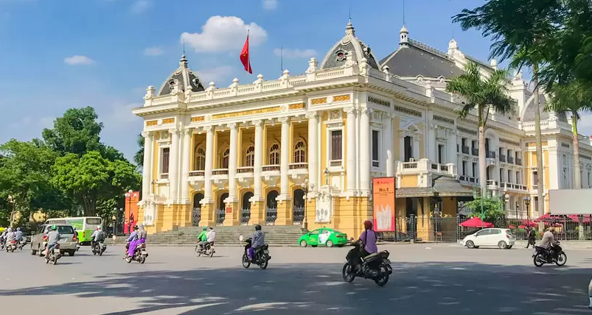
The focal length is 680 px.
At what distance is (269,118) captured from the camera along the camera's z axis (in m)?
52.1

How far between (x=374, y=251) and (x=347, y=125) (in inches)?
1250

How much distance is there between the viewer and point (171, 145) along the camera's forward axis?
5714 centimetres

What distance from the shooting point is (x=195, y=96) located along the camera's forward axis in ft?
186

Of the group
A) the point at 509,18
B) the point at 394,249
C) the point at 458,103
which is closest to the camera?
the point at 509,18

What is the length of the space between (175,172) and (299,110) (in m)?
12.9

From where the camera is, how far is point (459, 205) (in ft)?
164

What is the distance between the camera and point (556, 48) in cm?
1194

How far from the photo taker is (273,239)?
4619 centimetres

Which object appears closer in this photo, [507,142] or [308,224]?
[308,224]

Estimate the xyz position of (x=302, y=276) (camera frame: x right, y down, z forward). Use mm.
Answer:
(190, 3205, 18617)

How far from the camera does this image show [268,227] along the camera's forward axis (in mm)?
47910

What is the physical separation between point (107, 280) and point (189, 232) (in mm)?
34649

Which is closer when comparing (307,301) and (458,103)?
(307,301)

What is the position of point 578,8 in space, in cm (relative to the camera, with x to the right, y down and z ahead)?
(497, -262, 1165)

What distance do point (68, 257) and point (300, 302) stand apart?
21.0 m

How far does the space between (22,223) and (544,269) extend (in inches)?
2350

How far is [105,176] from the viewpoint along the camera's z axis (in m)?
63.8

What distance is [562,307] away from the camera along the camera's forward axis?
11.1m

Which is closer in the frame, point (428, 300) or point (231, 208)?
point (428, 300)

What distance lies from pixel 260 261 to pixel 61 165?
47.2m

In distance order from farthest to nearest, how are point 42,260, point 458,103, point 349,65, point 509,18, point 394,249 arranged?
point 458,103 → point 349,65 → point 394,249 → point 42,260 → point 509,18

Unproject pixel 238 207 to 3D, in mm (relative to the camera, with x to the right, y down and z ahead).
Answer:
(-4357, 3838, 52826)
